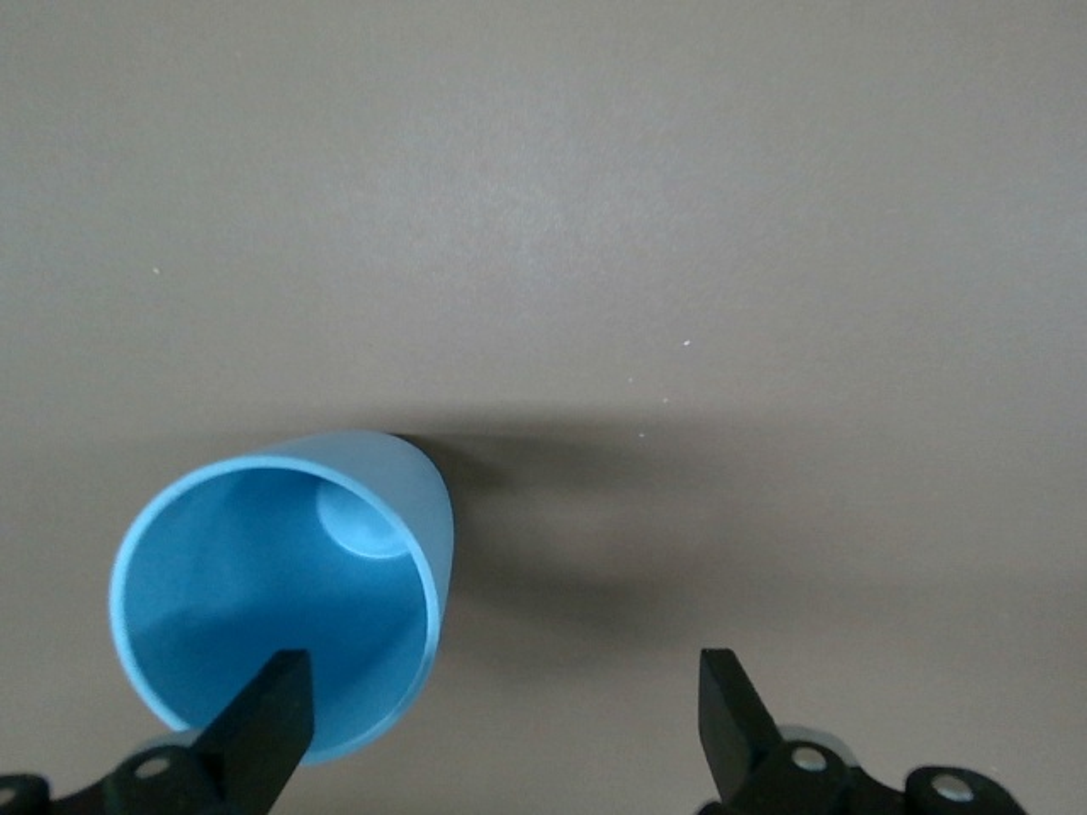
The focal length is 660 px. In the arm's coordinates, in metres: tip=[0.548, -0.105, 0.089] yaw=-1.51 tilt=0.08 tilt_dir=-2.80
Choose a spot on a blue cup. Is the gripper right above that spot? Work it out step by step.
Blue cup: at (311, 544)
Going straight down, the gripper lands at: (517, 535)
Gap right in the picture: about -0.076 m
Gap up in the picture: about 0.003 m
Picture right, in the arm's axes = (cos(yaw), sin(yaw)) = (cos(-1.51), sin(-1.51)) = (0.061, -0.998)
Picture up, in the arm's axes = (-sin(yaw), cos(yaw)) = (0.998, 0.061)
Move = gap right * picture right + gap up * picture up = -0.076 * (0.061, -0.998) + 0.003 * (0.998, 0.061) = (-0.002, 0.076) m
Target = tip + move = (0.548, -0.105) + (-0.002, 0.076) = (0.546, -0.029) m
Length of the move = sqrt((-0.002)^2 + 0.076^2) = 0.076 m
Lined up (within 0.02 m)? 0.076 >= 0.02, so no
